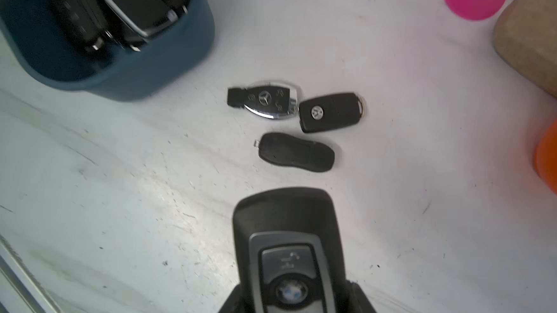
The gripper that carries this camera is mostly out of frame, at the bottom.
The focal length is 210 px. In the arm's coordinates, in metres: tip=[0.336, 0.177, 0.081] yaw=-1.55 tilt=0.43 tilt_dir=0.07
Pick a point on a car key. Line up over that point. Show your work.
Car key: pixel (286, 249)
Where the gripper would land: (298, 297)
Gap right in the image ≈ -0.003 m
Gap up in the image ≈ 0.028 m
Image right, in the arm's axes = (cos(yaw), sin(yaw)) = (cos(-1.55), sin(-1.55)) = (0.021, -1.000)
Image up, in the arm's axes = (-sin(yaw), cos(yaw)) = (1.000, 0.021)
Move = gap right * image right + gap up * image up = -0.003 * (0.021, -1.000) + 0.028 * (1.000, 0.021) = (0.028, 0.004) m
New position = tip + move = (0.336, 0.177) + (0.028, 0.004) = (0.364, 0.181) m
Distance to move = sqrt(0.028^2 + 0.004^2) = 0.028 m
Lined up before moving (within 0.02 m)? 0.028 >= 0.02, so no
